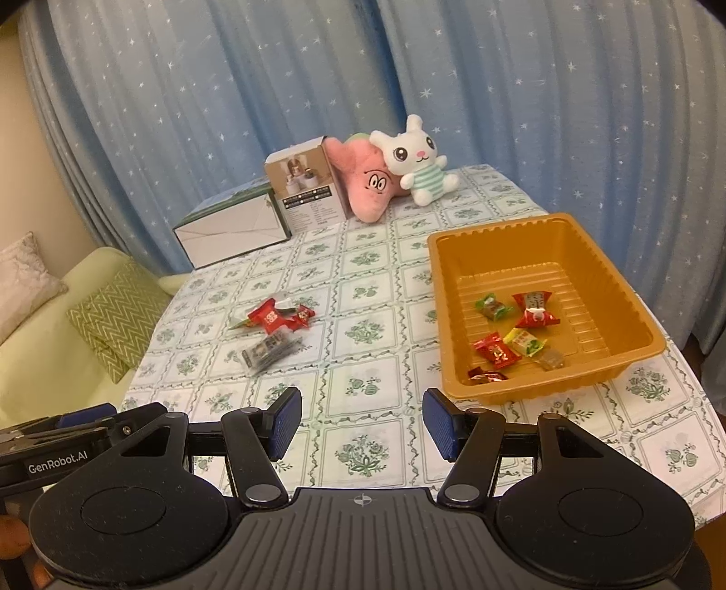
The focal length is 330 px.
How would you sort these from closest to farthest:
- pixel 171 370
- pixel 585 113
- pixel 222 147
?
pixel 171 370 < pixel 585 113 < pixel 222 147

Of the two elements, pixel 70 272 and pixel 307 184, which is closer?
pixel 307 184

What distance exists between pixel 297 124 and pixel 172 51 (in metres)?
0.526

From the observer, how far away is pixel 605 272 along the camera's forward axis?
11.91 inches

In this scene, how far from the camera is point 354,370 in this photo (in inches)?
15.55

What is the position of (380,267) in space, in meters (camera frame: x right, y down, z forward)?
(0.030, -0.075, 0.537)

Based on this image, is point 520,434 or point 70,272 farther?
point 70,272

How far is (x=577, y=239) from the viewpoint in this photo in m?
0.364

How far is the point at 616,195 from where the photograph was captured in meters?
0.752

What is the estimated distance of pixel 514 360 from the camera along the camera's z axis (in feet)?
1.052

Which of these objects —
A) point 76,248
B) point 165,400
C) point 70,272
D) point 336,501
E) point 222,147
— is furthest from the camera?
point 76,248

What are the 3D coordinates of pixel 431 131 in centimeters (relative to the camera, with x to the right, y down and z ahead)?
(17.7, -46.0, 75.7)

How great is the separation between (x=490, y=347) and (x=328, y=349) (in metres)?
0.202

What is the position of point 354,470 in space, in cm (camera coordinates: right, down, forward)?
(-0.6, 14.6, 29.6)

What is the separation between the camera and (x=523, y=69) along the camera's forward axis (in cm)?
61.9

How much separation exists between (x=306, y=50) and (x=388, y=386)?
2.893 ft

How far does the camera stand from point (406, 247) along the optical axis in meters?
0.559

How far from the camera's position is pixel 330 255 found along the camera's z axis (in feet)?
2.030

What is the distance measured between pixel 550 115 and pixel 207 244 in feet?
3.065

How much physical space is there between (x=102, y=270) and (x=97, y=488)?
1.537 m

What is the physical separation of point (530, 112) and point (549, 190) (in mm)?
238

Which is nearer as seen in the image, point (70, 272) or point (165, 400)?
point (165, 400)

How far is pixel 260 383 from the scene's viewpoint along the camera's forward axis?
1.386 ft
